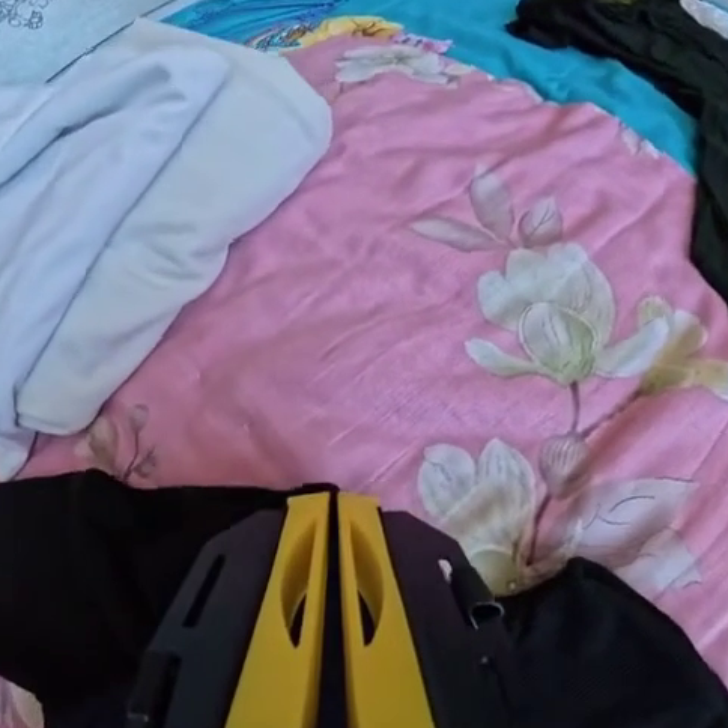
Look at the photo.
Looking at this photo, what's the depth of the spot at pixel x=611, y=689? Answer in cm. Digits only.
12.7

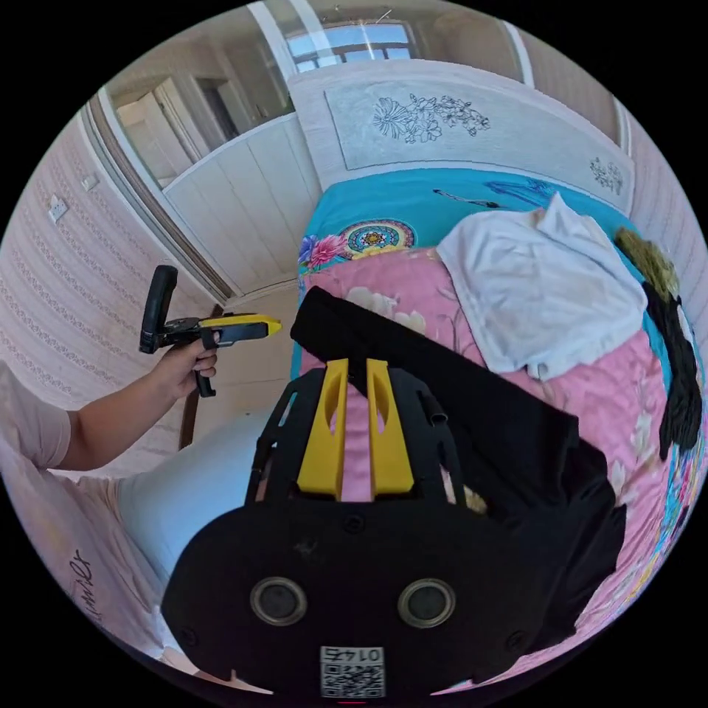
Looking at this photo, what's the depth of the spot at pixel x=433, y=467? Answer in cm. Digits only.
6.1

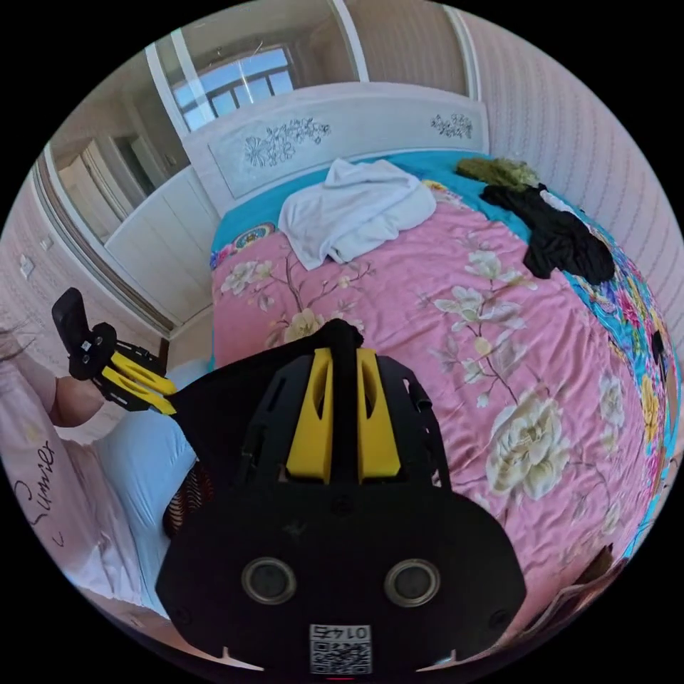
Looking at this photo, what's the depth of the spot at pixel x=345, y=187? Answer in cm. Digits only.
37.4

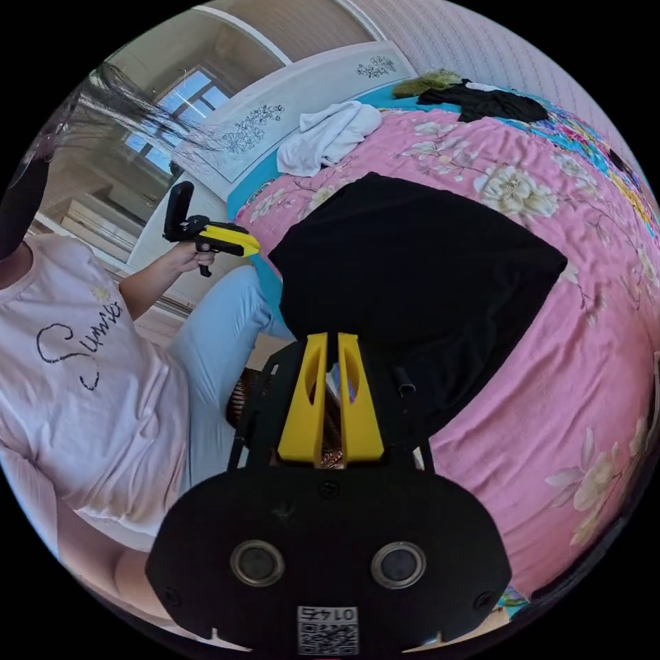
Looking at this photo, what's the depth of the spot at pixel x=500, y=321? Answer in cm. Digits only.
15.7

